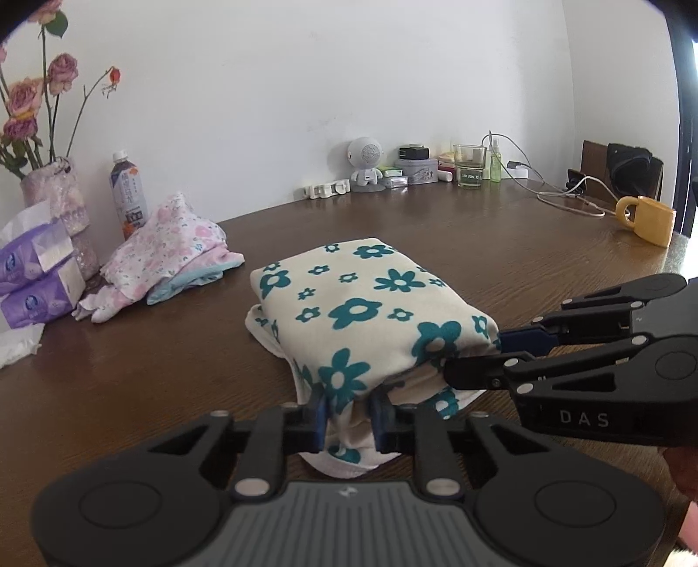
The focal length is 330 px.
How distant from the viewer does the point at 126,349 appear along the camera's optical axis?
0.897 ft

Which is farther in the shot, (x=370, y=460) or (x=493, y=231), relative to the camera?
(x=493, y=231)

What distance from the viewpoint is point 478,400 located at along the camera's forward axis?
19.4 centimetres

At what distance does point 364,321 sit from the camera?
6.55 inches

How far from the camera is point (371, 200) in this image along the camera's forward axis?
2.127 feet

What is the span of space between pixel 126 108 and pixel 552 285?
2.558 ft

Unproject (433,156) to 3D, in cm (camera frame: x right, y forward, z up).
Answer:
(24.8, 85.2, 47.1)

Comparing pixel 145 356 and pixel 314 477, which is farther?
pixel 145 356

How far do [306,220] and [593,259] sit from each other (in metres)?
0.48

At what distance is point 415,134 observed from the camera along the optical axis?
0.79 meters

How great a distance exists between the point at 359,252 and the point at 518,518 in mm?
223

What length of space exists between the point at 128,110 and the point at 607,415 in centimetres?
77.6

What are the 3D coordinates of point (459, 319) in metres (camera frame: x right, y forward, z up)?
(0.058, 0.165, -0.002)

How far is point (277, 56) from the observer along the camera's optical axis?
533 mm

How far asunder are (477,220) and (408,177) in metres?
0.34

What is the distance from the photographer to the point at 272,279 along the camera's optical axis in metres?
0.23

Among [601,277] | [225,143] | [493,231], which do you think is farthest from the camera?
[225,143]

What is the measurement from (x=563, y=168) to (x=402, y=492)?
1729mm

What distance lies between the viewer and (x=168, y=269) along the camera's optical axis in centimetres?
34.5

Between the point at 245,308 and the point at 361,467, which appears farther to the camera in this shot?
the point at 245,308

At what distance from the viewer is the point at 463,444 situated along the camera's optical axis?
3.50 inches

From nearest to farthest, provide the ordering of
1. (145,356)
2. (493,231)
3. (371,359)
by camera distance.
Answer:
(371,359)
(145,356)
(493,231)

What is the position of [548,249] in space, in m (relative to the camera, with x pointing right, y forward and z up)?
(0.281, 0.390, 0.095)
